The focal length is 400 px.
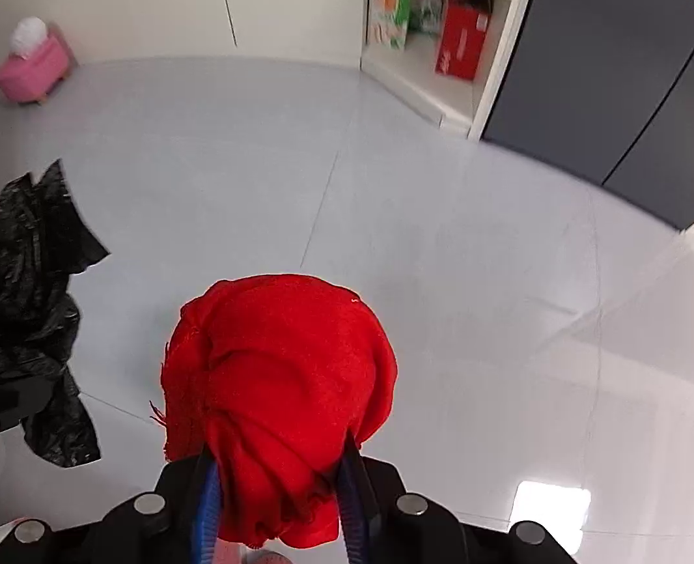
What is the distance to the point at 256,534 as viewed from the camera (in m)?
0.092

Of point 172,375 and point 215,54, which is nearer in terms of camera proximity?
point 172,375

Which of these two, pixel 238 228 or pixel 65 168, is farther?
pixel 65 168

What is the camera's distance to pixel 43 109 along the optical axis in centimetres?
114.3

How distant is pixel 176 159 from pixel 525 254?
94.3cm

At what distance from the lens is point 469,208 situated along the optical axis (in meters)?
0.966

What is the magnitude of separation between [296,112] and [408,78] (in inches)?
13.88

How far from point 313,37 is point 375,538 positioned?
1353 millimetres

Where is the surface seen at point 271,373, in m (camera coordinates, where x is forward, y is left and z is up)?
(0.099, 0.019, -0.023)

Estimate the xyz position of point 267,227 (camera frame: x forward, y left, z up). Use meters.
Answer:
(0.912, 0.182, 0.128)

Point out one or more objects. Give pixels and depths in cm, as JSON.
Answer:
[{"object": "bunched red cloth", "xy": [279, 385], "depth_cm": 9.7}]

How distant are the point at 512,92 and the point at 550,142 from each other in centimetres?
19.1

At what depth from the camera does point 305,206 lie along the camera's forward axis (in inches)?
37.09

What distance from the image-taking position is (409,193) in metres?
0.974

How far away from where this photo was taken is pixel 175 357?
4.18 inches

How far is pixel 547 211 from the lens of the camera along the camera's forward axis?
98.6 centimetres

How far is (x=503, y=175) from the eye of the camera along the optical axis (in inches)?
40.36

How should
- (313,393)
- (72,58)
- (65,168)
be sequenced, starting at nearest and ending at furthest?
(313,393) < (65,168) < (72,58)
